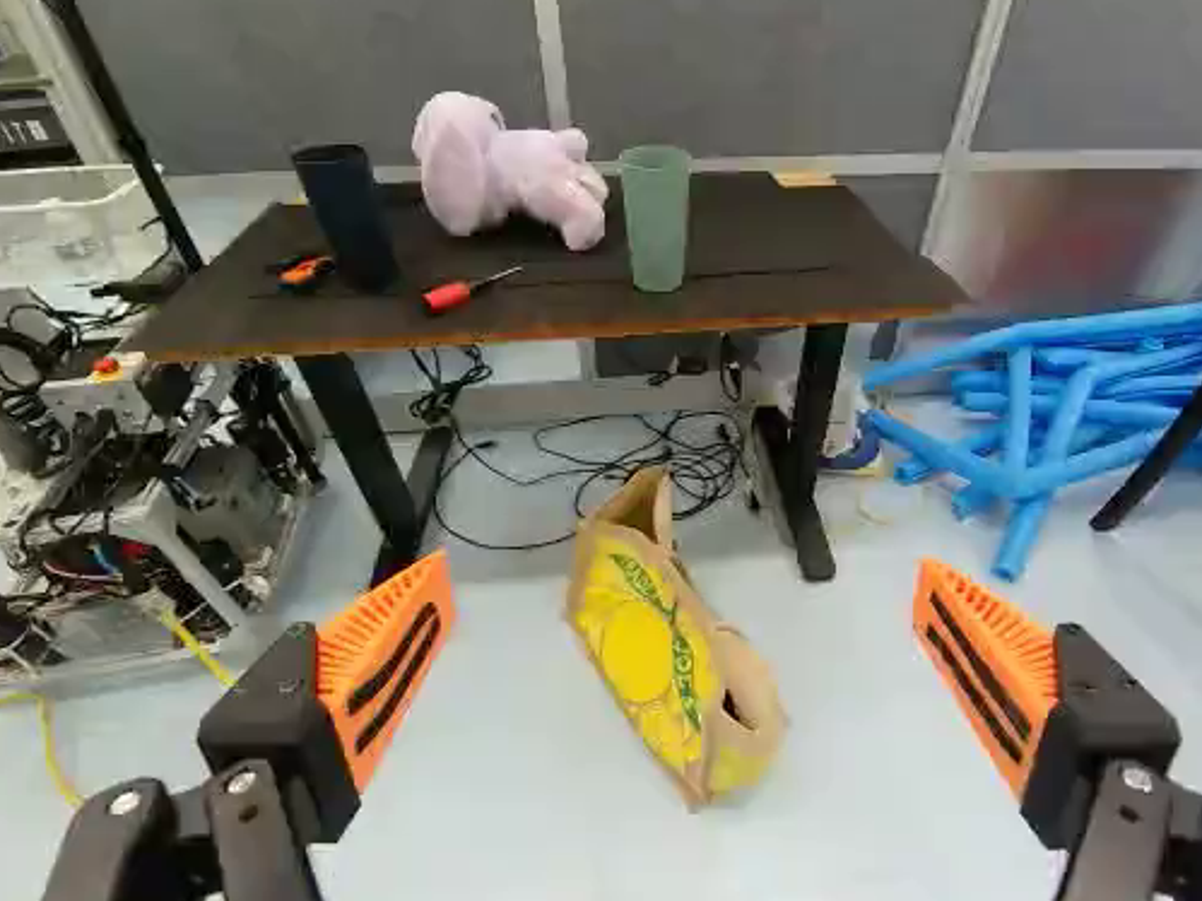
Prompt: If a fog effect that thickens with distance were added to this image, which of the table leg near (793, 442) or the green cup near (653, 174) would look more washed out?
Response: The table leg.

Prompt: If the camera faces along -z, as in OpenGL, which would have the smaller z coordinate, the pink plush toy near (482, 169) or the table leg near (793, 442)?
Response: The table leg.

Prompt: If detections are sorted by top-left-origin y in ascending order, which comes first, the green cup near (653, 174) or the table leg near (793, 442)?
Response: The green cup.

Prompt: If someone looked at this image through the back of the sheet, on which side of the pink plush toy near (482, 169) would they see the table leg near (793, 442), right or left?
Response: Left.

